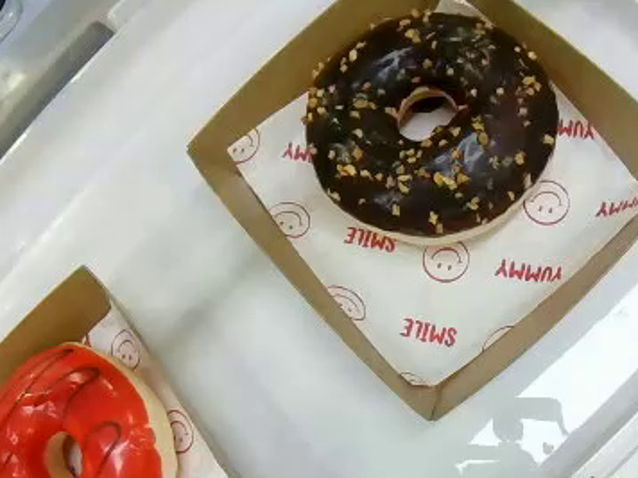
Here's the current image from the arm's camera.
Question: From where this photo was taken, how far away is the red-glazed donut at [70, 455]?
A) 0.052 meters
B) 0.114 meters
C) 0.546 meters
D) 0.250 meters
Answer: D) 0.250 meters

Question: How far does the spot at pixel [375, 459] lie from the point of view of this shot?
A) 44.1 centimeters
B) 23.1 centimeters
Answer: B) 23.1 centimeters

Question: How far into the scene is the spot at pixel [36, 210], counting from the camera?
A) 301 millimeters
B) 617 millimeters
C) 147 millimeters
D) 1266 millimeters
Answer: A) 301 millimeters

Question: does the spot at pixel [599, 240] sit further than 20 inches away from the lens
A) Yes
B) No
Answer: B) No

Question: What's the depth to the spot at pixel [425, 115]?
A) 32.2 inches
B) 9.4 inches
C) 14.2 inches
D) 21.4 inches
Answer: B) 9.4 inches

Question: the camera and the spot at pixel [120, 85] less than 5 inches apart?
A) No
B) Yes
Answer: A) No

